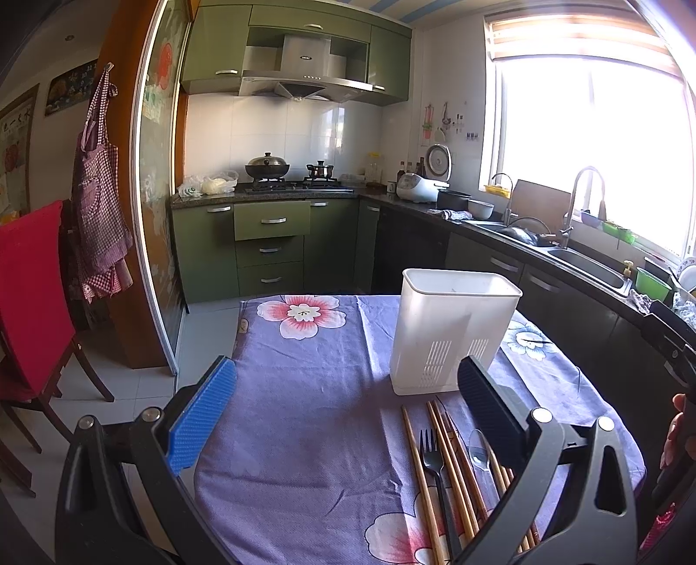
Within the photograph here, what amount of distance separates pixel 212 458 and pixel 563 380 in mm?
527

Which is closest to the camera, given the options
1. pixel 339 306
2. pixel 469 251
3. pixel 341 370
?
pixel 341 370

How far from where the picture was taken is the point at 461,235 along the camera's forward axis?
1043 millimetres

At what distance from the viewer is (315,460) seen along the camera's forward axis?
0.763 ft

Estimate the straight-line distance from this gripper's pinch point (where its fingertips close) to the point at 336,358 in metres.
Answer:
0.267

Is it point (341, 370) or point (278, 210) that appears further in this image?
point (278, 210)

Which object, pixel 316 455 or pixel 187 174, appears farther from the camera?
pixel 187 174

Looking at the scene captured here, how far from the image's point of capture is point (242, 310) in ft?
1.625

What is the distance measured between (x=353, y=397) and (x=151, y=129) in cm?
142.0

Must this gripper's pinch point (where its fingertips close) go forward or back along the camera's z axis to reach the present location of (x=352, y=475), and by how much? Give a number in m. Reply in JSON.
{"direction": "forward", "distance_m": 0.087}

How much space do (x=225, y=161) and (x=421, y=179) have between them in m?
1.462

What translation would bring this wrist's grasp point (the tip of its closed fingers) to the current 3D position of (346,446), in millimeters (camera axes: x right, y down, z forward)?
(0, 140, 121)

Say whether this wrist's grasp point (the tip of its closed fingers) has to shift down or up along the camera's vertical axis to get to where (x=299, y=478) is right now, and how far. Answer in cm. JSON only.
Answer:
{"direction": "down", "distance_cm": 15.6}

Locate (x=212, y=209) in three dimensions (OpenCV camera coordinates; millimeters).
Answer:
(-798, -449, 1418)

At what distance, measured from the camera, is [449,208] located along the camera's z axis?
133.9 cm

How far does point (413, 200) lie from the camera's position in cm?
152.9

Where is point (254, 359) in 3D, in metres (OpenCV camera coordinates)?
(-0.134, 0.110, 0.367)

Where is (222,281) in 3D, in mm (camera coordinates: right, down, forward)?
(-825, -22, 1653)

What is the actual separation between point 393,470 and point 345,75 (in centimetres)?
256.1

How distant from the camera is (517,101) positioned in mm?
1128

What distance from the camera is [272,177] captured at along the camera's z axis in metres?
1.710

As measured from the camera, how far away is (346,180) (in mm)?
2235

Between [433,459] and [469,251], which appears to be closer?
[433,459]

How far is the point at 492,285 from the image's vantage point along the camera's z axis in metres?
0.312

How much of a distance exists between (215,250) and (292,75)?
1257 millimetres

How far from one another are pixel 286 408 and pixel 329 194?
1589 mm

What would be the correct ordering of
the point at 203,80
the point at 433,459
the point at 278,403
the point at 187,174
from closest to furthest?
the point at 433,459
the point at 278,403
the point at 203,80
the point at 187,174
